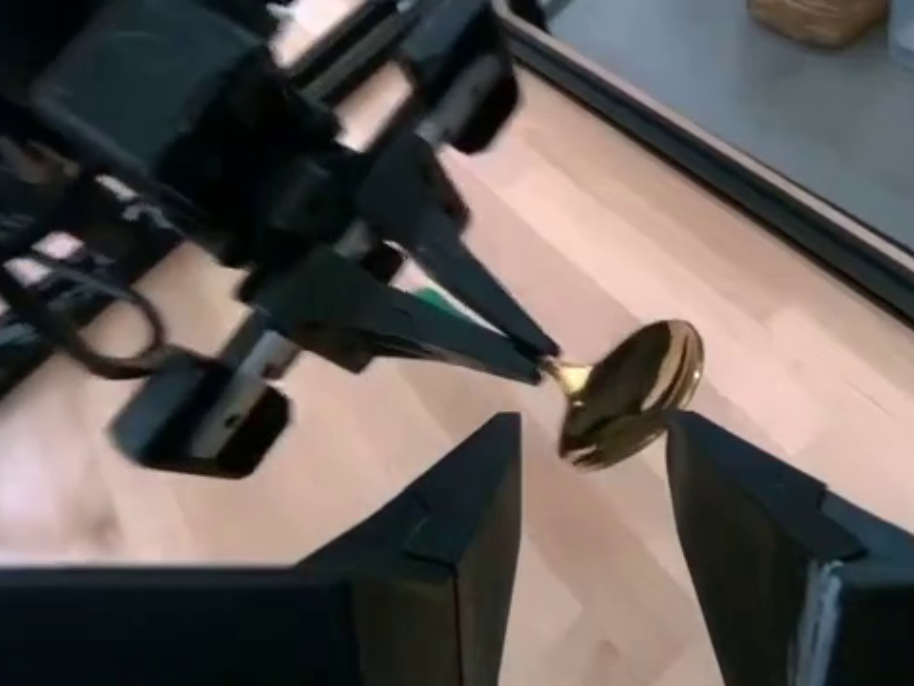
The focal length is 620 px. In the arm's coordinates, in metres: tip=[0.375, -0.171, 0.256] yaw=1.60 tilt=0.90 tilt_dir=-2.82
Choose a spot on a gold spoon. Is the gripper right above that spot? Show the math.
Gold spoon: at (625, 391)
Where the gripper would land: (728, 596)
Gap right in the picture ~ -0.001 m
Gap up in the picture ~ 0.025 m
Picture right, in the arm's axes = (cos(yaw), sin(yaw)) = (cos(1.60), sin(1.60)) = (-0.029, 1.000)
Picture up, in the arm's axes = (-sin(yaw), cos(yaw)) = (-1.000, -0.029)
Move = gap right * picture right + gap up * picture up = -0.001 * (-0.029, 1.000) + 0.025 * (-1.000, -0.029) = (-0.025, -0.002) m
Goal = tip + move = (0.375, -0.171) + (-0.025, -0.002) = (0.350, -0.173) m
Distance to move = sqrt((-0.025)**2 + (-0.002)**2) = 0.025 m
Lined up (within 0.02 m)? 0.025 >= 0.02, so no
